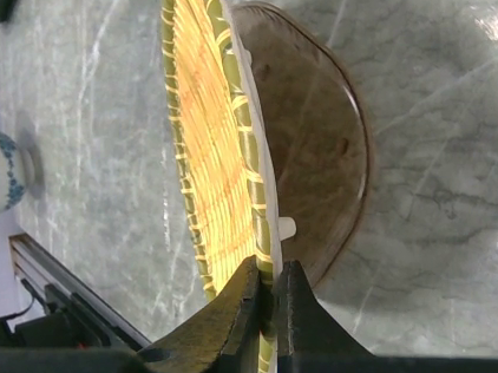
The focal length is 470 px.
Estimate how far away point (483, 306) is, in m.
0.187
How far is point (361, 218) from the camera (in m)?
0.225
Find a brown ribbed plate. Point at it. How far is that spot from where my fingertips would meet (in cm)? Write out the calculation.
Where the fingertips would meet: pixel (272, 269), depth ~ 14.9 cm
Brown ribbed plate: pixel (315, 122), depth ~ 22.0 cm
Forward = object depth - fingertip depth = 22.0 - 14.9 = 7.1 cm
Right of the fingertips ~ 1.8 cm
Down from the fingertips ~ -6.1 cm
Distance = sqrt(forward**2 + right**2 + down**2) = sqrt(7.1**2 + 1.8**2 + (-6.1)**2) = 9.5 cm
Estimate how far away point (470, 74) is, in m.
0.174
